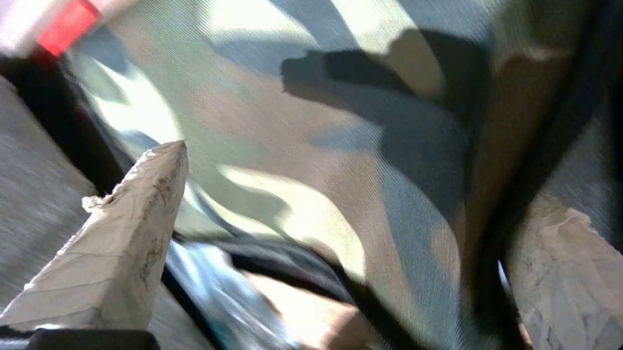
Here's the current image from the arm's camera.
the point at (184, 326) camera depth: 718 millimeters.
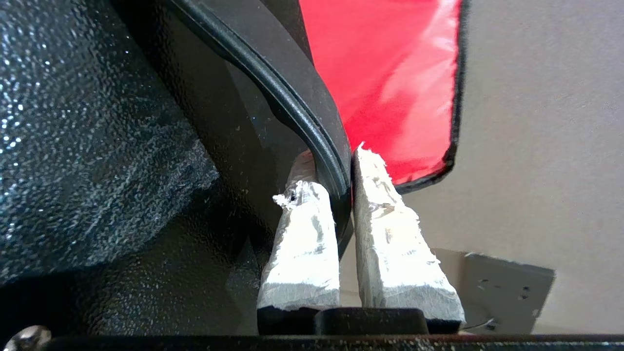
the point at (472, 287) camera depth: 426 millimeters.
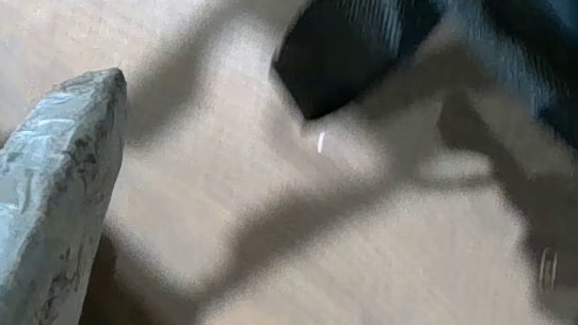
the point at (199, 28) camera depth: 327 millimeters.
